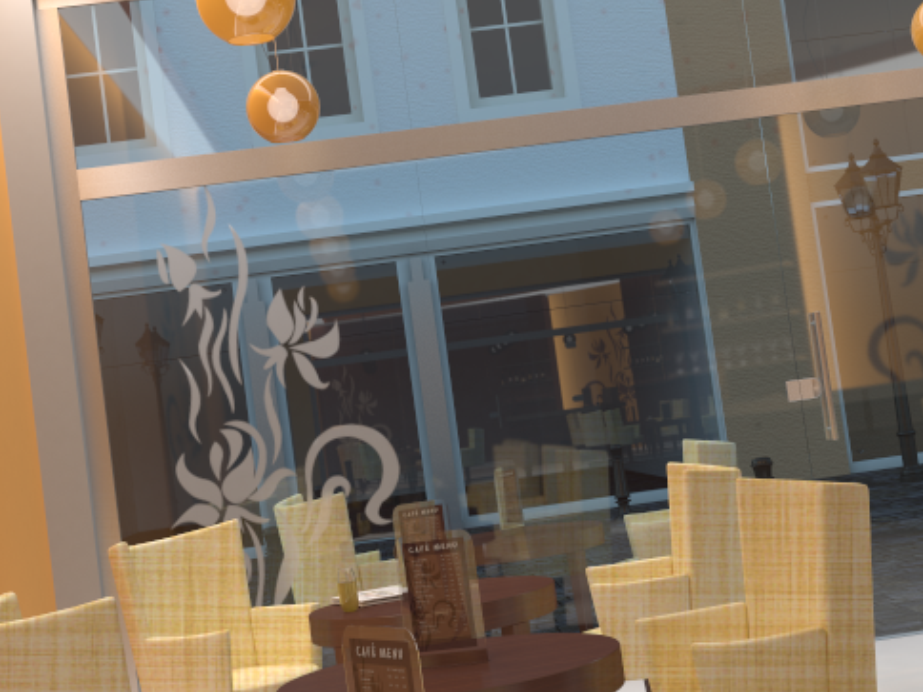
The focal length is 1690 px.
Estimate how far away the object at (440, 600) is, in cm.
428.4
